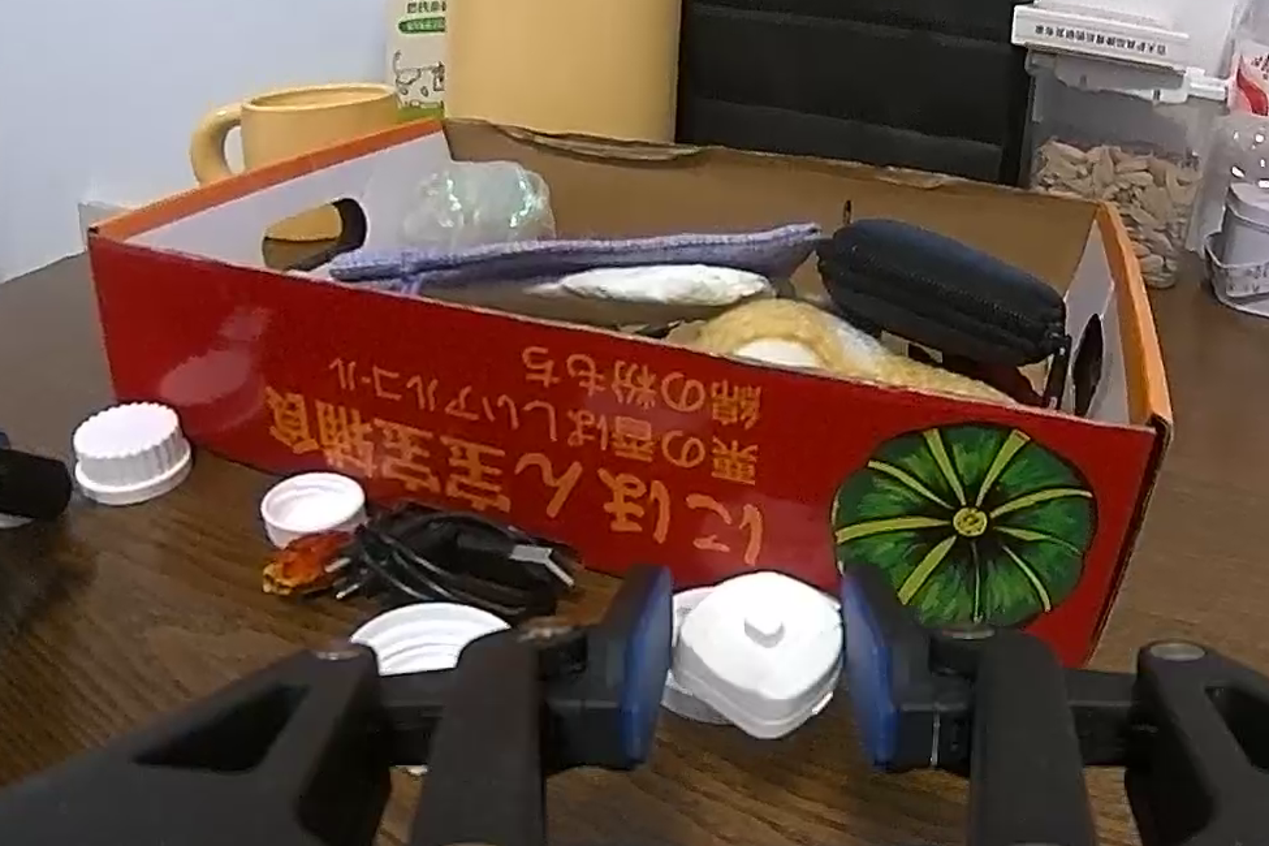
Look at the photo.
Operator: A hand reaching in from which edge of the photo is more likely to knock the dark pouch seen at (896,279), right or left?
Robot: Right
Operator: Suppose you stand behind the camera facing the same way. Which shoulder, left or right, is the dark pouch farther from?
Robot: Left
